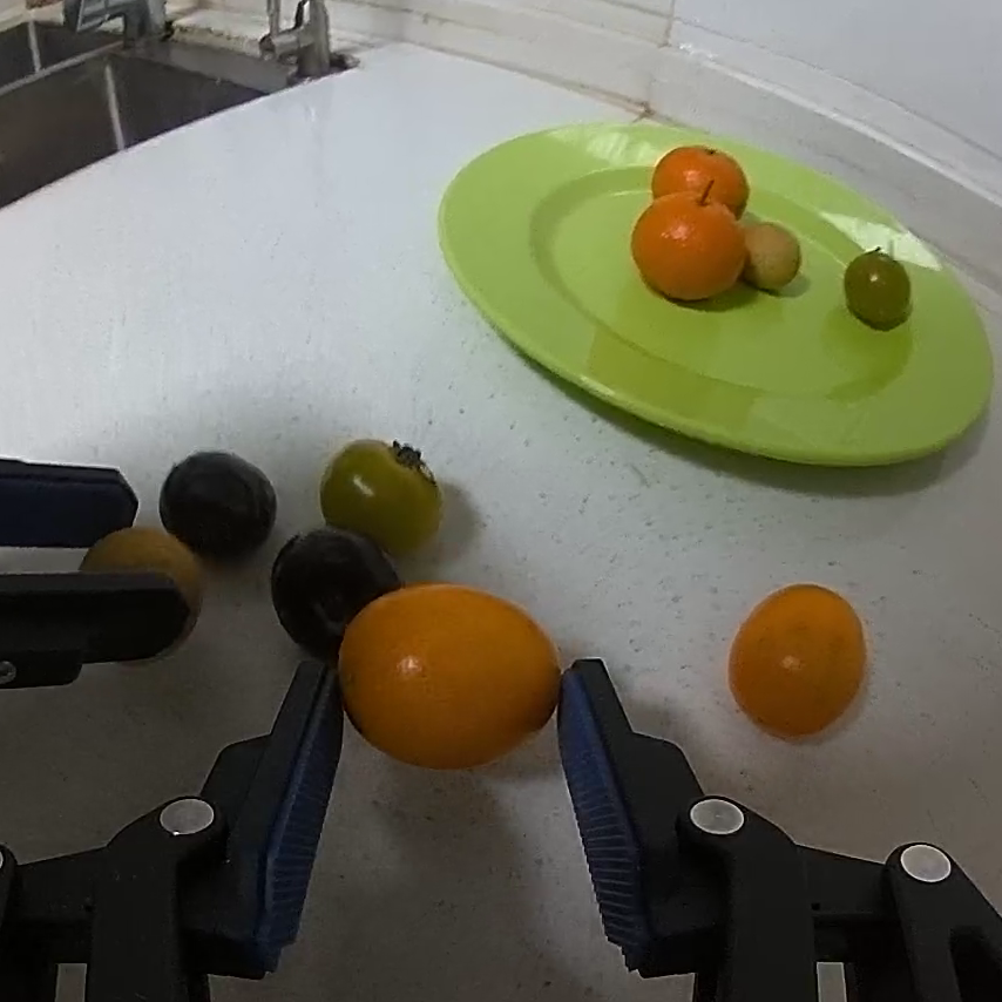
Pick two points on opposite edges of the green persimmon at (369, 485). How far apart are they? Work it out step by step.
Actual size ≈ 3.0 cm
Edges: (328, 465), (442, 521)
Apparent size = √((442 - 328)² + (521 - 465)²) = 127 px
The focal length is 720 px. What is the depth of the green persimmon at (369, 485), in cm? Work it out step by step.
Distance = focal length × actual size / apparent size = 720 × 3.0 / 127 = 17.0 cm
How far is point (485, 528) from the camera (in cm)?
18.4
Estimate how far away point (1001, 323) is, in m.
0.268
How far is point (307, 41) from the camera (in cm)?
41.9
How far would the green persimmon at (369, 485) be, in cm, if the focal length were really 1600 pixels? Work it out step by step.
Distance = focal length × actual size / apparent size = 1600 × 3.0 / 127 = 37.8 cm
